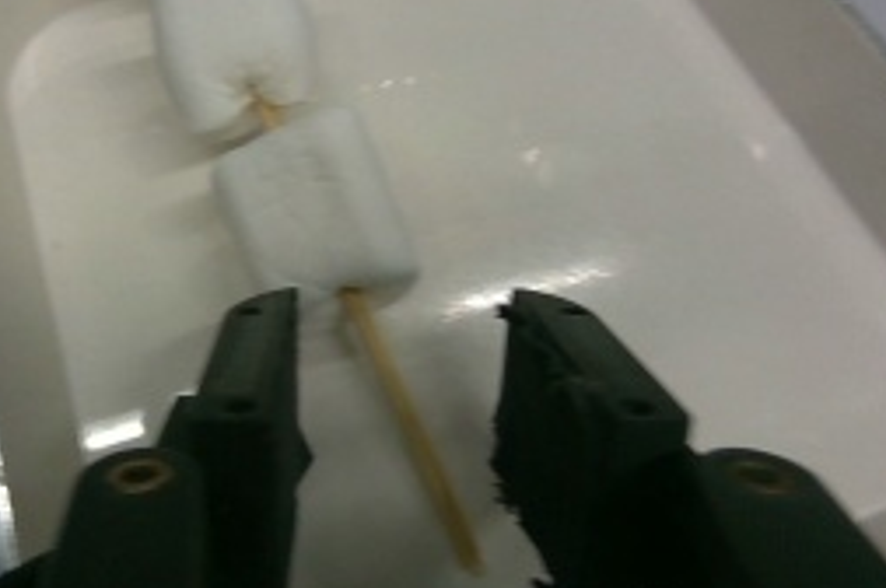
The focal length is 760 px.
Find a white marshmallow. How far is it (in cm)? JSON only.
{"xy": [232, 22], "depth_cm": 11.6}
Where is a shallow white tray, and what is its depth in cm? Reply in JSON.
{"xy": [674, 159], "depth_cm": 13.6}
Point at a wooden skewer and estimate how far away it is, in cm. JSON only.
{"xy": [355, 302], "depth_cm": 11.3}
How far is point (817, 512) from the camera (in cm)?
6.2
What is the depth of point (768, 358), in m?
0.120
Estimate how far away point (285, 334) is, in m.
0.086
